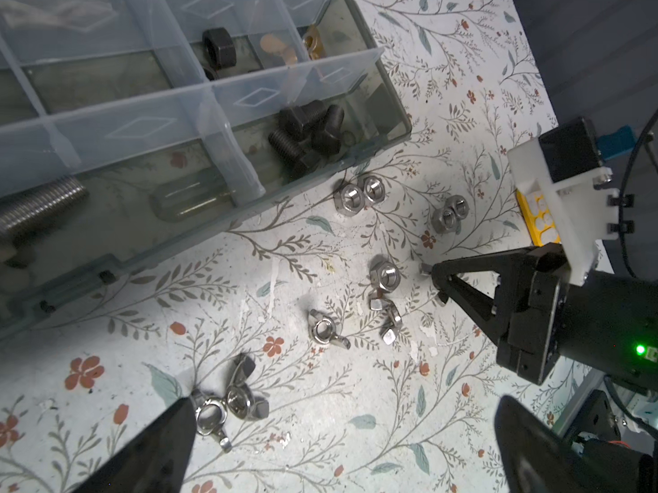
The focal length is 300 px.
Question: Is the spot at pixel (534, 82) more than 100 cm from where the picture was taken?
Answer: No

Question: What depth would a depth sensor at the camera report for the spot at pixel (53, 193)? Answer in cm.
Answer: 16.7

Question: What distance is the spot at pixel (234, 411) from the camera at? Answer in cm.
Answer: 19.7

